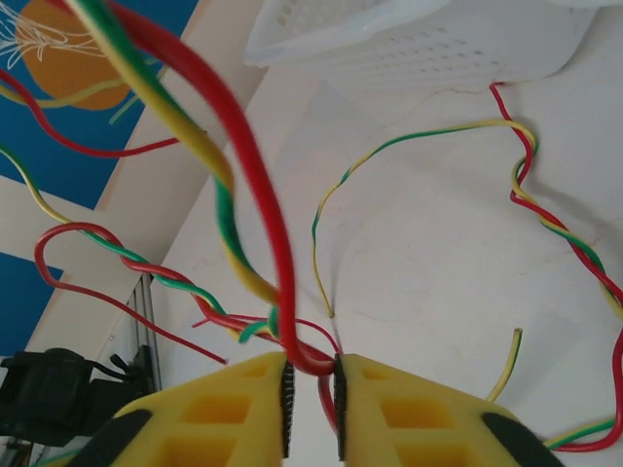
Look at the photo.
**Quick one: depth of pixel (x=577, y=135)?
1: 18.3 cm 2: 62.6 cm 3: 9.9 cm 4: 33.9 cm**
1

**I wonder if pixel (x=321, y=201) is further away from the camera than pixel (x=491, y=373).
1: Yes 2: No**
1

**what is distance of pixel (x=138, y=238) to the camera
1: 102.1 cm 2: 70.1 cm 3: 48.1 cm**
2

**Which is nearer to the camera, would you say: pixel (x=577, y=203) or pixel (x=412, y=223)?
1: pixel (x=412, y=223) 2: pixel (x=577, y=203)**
2

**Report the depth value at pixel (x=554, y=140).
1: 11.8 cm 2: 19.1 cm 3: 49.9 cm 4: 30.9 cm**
2

